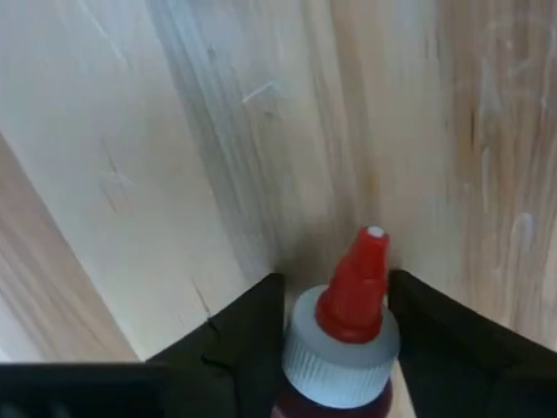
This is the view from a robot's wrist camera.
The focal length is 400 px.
Q1. Distance of the red nozzle from the lens?
(A) 0.049 m
(B) 0.028 m
(C) 0.086 m
(D) 0.151 m
A1. (C) 0.086 m

Q2. Find the true width of the red nozzle. Measure in m.
A2. 0.012 m

Q3. What's the biggest dimension of the red nozzle?
(A) 0.025 m
(B) 0.014 m
A3. (A) 0.025 m

